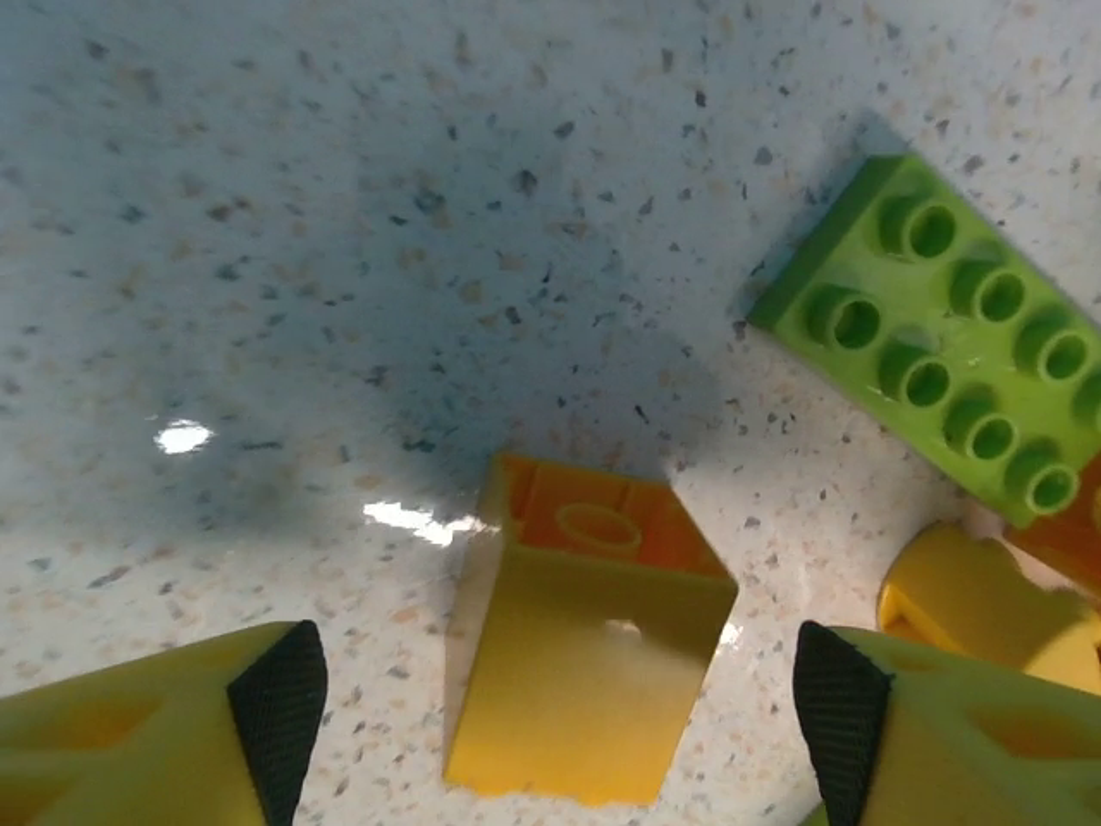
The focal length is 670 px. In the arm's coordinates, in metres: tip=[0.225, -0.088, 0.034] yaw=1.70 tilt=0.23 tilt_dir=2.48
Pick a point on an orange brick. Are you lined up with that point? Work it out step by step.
Orange brick: at (585, 646)
Spot straight below the gripper: (559, 658)
Error right in the picture ≈ 0.003 m
Error up in the picture ≈ 0.006 m
Picture right, in the arm's axes = (cos(yaw), sin(yaw)) = (cos(1.70), sin(1.70)) = (-0.129, 0.992)
Picture up, in the arm's axes = (-sin(yaw), cos(yaw)) = (-0.992, -0.129)
Move = error right × picture right + error up × picture up = 0.003 × (-0.129, 0.992) + 0.006 × (-0.992, -0.129) = (-0.006, 0.002) m
New position = tip + move = (0.225, -0.088) + (-0.006, 0.002) = (0.219, -0.086) m
Length of the move = √((-0.006)² + 0.002²) = 0.006 m
Lined up (within 0.02 m)? 0.006 < 0.02, so yes
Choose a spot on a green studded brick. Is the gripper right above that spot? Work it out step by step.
Green studded brick: at (938, 353)
Spot straight below the gripper: (559, 658)
Error right in the picture ≈ 0.062 m
Error up in the picture ≈ 0.037 m
Picture right, in the arm's axes = (cos(yaw), sin(yaw)) = (cos(1.70), sin(1.70)) = (-0.129, 0.992)
Picture up, in the arm's axes = (-sin(yaw), cos(yaw)) = (-0.992, -0.129)
Move = error right × picture right + error up × picture up = 0.062 × (-0.129, 0.992) + 0.037 × (-0.992, -0.129) = (-0.045, 0.057) m
New position = tip + move = (0.225, -0.088) + (-0.045, 0.057) = (0.180, -0.031) m
Length of the move = √((-0.045)² + 0.057²) = 0.073 m
Lined up (within 0.02 m)? 0.073 ≥ 0.02, so no
